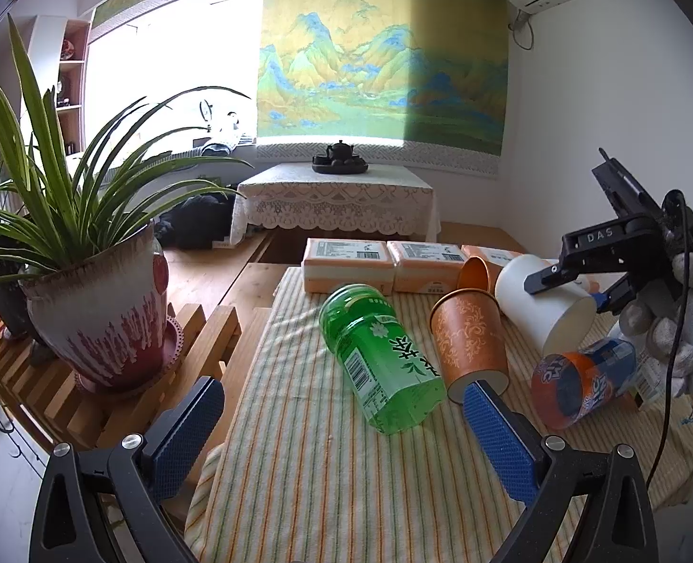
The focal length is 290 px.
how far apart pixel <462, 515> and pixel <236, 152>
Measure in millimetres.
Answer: approximately 1849 mm
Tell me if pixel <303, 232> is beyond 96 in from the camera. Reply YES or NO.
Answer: NO
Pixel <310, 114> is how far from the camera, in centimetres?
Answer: approximately 145.8 cm
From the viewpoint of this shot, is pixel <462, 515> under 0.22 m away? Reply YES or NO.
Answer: YES
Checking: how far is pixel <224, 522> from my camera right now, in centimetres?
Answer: approximately 12.4 cm
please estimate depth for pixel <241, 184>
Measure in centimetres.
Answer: approximately 98.2 cm
